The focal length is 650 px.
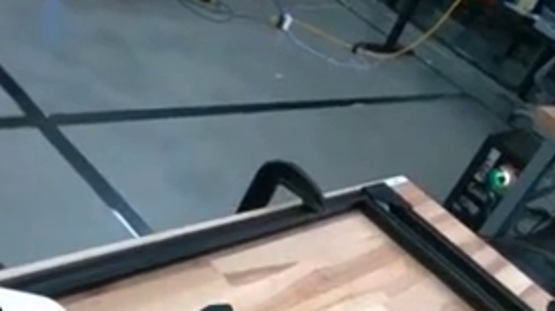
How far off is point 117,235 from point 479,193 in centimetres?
173.3

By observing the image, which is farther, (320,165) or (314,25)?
(314,25)

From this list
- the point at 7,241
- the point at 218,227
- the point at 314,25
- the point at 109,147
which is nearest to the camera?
the point at 218,227

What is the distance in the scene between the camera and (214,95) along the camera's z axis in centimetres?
320.9

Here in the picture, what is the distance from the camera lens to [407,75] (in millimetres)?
5022

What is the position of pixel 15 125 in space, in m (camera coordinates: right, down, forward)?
(-0.880, -0.096, 2.292)

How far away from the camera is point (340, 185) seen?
2997 millimetres

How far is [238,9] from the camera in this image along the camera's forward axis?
451.5 centimetres

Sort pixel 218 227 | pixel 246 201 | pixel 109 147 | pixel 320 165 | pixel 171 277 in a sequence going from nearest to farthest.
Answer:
pixel 171 277
pixel 218 227
pixel 246 201
pixel 109 147
pixel 320 165

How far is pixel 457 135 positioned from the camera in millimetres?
4357

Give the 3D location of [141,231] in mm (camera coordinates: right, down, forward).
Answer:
(-423, 244, 2078)

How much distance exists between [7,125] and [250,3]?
2717 mm

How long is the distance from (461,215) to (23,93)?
1.960 meters

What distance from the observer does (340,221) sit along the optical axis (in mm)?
854

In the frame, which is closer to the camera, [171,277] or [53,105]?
[171,277]

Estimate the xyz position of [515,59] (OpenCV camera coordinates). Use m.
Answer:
(1.996, -0.803, 5.392)

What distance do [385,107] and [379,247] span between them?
11.167 ft

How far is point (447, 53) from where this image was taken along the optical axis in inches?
221.27

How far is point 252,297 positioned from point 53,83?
2.210 metres

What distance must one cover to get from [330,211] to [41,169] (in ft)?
5.019

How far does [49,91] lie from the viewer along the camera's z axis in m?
2.586

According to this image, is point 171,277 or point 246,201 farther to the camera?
point 246,201

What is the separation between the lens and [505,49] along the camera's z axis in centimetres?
539.8
